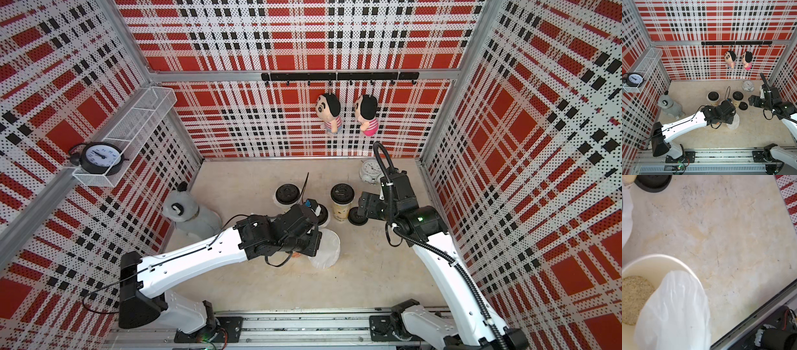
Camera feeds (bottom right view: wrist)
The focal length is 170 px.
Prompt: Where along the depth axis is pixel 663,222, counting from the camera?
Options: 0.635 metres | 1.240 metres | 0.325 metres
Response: 0.325 metres

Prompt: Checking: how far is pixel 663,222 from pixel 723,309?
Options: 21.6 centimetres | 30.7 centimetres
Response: 21.6 centimetres

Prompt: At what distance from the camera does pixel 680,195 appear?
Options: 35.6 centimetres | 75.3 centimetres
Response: 35.6 centimetres

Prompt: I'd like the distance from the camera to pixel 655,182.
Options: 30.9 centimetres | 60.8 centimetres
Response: 30.9 centimetres

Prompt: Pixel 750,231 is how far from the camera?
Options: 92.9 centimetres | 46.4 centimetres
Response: 46.4 centimetres

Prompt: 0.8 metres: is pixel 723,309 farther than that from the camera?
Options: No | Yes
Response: No

